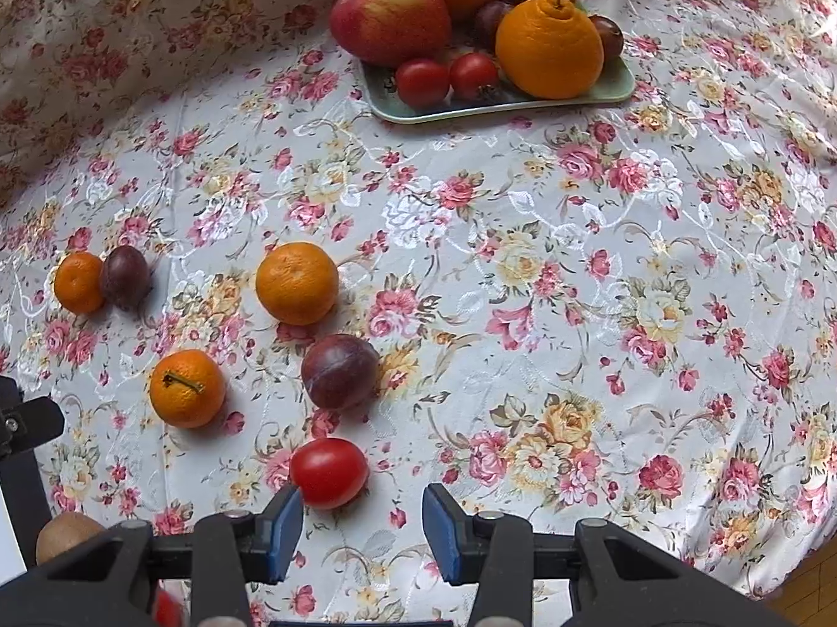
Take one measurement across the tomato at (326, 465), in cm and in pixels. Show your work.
Physical span ≈ 3.3 cm
Edge pixels: (310, 441), (349, 501)
Span in the image = sqrt((349 - 310)^2 + (501 - 441)^2) = 72 px
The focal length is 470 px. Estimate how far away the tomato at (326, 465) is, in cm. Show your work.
Distance = focal length * physical span / span in the image = 470 * 3.3 / 72 = 21.5 cm
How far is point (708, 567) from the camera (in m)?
0.19
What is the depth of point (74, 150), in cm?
31.9
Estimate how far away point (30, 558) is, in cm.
21.9
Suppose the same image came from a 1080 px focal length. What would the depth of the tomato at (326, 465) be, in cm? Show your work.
Distance = focal length * physical span / span in the image = 1080 * 3.3 / 72 = 49.5 cm
